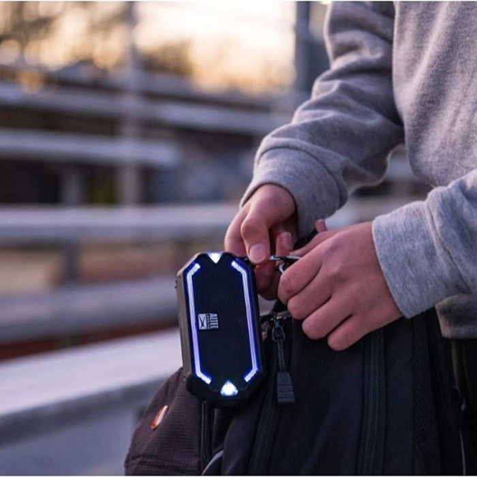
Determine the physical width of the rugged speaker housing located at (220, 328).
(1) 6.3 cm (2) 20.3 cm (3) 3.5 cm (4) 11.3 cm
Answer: 1
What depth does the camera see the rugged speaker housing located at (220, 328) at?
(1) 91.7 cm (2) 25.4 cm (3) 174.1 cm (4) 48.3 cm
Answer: 1
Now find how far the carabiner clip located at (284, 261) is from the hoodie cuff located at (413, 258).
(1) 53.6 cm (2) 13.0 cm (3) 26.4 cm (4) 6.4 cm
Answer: 2
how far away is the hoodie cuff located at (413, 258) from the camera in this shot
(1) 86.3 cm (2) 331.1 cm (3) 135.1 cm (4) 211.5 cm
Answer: 1
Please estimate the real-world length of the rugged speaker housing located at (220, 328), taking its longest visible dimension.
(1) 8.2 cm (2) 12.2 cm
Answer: 2
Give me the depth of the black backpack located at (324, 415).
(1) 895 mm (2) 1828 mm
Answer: 1
